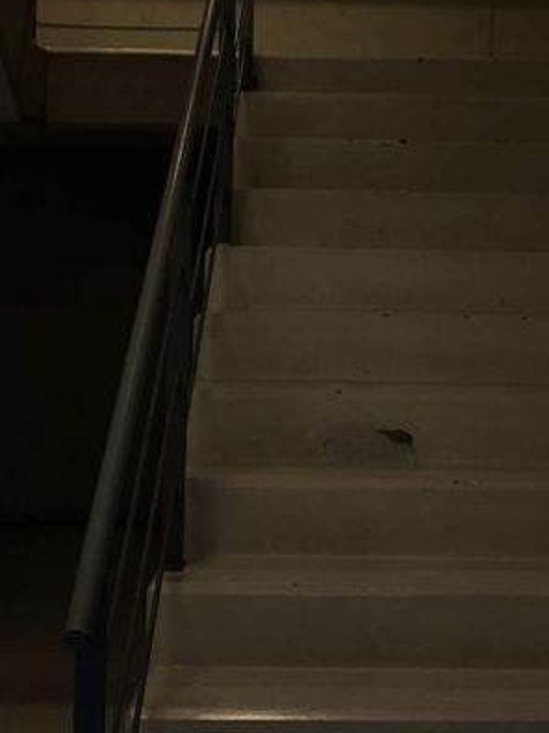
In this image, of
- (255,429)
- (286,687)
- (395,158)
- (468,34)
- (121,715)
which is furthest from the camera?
(468,34)

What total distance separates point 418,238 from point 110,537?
1.84 m

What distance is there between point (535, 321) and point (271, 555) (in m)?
0.89

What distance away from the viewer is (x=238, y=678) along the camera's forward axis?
2770mm

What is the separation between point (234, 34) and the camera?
372 cm

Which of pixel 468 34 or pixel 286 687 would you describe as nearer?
pixel 286 687

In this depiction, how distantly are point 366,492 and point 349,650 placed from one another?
0.35 metres

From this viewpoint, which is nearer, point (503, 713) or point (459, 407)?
point (503, 713)

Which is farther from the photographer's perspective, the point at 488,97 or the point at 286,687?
the point at 488,97

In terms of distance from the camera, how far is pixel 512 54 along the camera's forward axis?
6035 millimetres

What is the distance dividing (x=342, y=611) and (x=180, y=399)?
0.52 meters

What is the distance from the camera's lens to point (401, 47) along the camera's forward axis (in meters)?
6.06

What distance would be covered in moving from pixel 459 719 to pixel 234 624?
18.9 inches

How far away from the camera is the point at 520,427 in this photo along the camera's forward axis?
3.21 meters

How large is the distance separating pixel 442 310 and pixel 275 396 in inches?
22.1

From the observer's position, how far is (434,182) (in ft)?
12.7

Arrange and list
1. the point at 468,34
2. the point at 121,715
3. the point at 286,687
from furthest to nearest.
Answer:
1. the point at 468,34
2. the point at 286,687
3. the point at 121,715

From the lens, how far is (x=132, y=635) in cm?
243

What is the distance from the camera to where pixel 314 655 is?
2813 millimetres

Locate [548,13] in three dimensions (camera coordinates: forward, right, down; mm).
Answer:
(5979, 1209, -1550)

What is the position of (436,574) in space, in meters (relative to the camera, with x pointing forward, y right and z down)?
(2.91, 0.33, 0.42)

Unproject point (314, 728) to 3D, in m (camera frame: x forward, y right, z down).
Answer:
(2.61, 0.08, 0.63)

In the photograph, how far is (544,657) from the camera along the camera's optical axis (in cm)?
279
